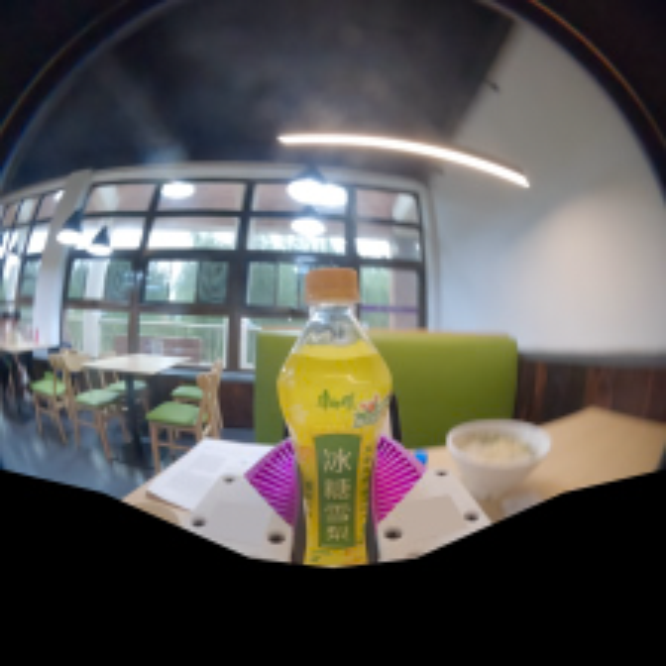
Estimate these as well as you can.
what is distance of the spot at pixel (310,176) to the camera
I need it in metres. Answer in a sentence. The distance from the camera to the spot at pixel (310,176) comes out to 1.7 meters.
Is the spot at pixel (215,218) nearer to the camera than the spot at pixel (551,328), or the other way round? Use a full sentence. Looking at the spot at pixel (551,328) and the spot at pixel (215,218), the camera sits closer to the spot at pixel (551,328).
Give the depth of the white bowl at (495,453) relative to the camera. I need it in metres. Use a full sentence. Along the camera's viewing axis, the white bowl at (495,453) is 0.3 meters out.
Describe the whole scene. A yellow drink bottle is in the foreground, with a table behind it holding a white bowl and some white paper. Beyond that are a green bench seat, wooden chairs with green cushions and more tables. Large dark-framed windows let in daylight, and lamps hang from a dark ceiling.
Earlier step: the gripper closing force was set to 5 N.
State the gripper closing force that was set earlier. The gripper closing force was set to 5 N.
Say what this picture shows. A bottle of yellow drink with an orange cap stands upright close to the camera, in a dining area with tables, chairs and large windows.
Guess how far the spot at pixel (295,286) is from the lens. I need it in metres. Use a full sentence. The spot at pixel (295,286) is at a depth of 2.9 meters.
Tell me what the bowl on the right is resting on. The bowl is resting on a light wooden table.
